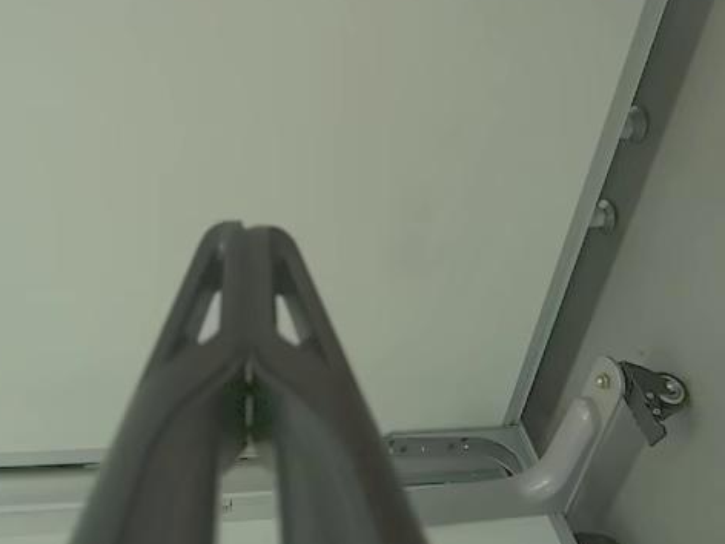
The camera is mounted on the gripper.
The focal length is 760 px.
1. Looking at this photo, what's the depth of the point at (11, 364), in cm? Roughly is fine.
77 centimeters.
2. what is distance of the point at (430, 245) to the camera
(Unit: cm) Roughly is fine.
82 centimeters.
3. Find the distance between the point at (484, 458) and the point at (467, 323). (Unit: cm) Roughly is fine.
20 centimeters.
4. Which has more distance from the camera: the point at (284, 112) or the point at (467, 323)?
The point at (467, 323).
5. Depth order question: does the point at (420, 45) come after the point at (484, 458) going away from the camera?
No.
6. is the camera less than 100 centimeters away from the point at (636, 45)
Yes.
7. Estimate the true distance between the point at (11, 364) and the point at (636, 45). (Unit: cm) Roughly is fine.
69 centimeters.
